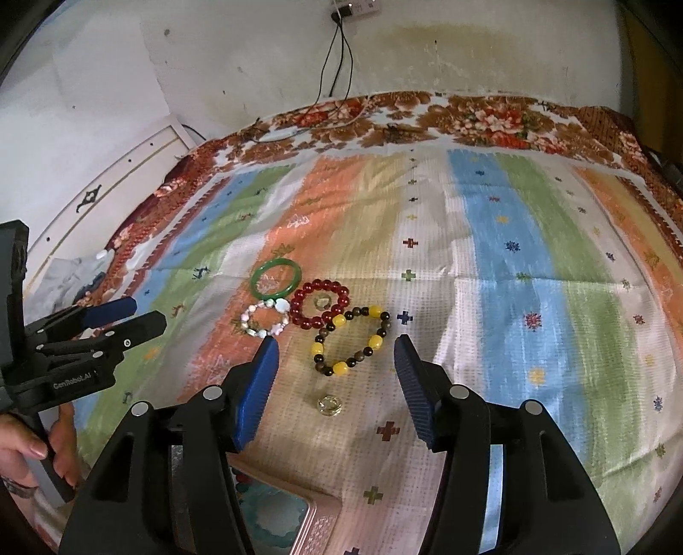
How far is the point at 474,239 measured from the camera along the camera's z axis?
1.016 feet

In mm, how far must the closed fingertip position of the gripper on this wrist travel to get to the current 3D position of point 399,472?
126

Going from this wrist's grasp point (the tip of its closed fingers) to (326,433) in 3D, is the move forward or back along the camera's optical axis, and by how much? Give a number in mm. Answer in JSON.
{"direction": "forward", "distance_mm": 71}

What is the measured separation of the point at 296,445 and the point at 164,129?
137.6 centimetres

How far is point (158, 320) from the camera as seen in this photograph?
0.15 metres

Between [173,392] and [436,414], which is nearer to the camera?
[436,414]

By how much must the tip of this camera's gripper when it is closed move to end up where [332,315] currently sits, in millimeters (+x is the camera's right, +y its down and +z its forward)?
(-10, 2, 156)

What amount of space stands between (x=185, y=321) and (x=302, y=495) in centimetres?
30.4

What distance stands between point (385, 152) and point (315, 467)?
61.5cm

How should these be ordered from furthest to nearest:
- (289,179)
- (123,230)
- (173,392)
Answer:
(123,230) → (289,179) → (173,392)

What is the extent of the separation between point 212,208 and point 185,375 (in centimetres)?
46.1

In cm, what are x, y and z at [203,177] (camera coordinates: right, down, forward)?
(-46.4, -34.6, 75.7)

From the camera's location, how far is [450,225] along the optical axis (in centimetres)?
33.8

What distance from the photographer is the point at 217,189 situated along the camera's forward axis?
674 mm

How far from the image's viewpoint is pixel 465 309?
0.25 m

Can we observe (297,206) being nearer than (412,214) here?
No

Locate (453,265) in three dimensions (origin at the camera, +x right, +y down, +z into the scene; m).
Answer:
(0.133, -0.017, 0.289)

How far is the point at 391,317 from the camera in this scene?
10.52 inches

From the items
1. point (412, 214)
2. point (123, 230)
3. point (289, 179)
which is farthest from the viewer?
point (123, 230)

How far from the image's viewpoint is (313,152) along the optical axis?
26.35 inches

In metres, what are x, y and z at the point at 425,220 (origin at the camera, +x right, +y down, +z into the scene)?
(0.124, -0.087, 0.360)

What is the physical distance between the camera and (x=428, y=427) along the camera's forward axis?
0.07 metres

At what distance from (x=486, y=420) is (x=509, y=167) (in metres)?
0.56

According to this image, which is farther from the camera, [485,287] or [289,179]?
[289,179]

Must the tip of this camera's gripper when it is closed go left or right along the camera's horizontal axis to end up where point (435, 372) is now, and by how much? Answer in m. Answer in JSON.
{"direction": "right", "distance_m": 0.034}

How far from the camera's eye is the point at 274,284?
34.9cm

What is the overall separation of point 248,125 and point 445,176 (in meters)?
0.91
